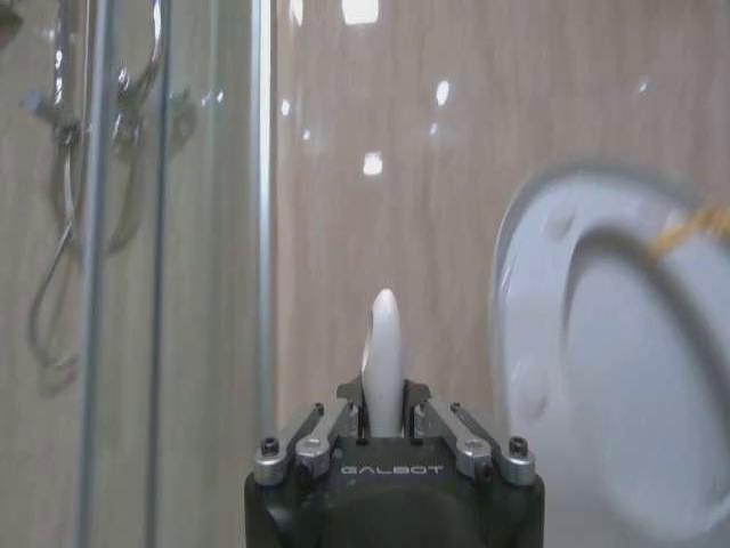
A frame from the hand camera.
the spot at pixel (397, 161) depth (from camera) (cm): 78.9
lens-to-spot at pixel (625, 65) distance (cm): 79.0
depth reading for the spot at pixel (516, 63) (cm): 80.0
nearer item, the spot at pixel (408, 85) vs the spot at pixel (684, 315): spot at pixel (684, 315)
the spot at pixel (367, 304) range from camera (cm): 75.3
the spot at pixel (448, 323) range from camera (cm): 74.5
